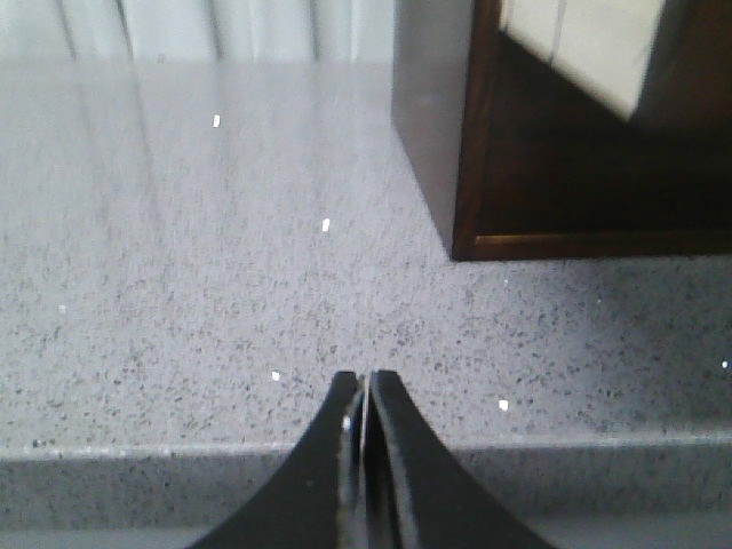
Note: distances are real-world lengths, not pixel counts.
What's the straight distance from the point at (547,177) over to the point at (189,470)?
Answer:
19.3 centimetres.
what is distance between the point at (657,415) and the point at (200,459)
Answer:
15.6 centimetres.
How do the point at (17,45) and the point at (674,405) compare, which is closer to the camera?
Answer:
The point at (674,405).
Estimate depth: the point at (200,459).
Answer:
18.4 centimetres.
I need to know if the point at (498,270) is closer than 20 centimetres to the camera. Answer yes or no.
Answer:
No.
Which of the point at (189,470) and the point at (547,177) is at the greater distance from the camera?
Answer:
The point at (547,177).
How far off is the point at (498,270) from the point at (674,405)?
Answer:
9.9 centimetres.
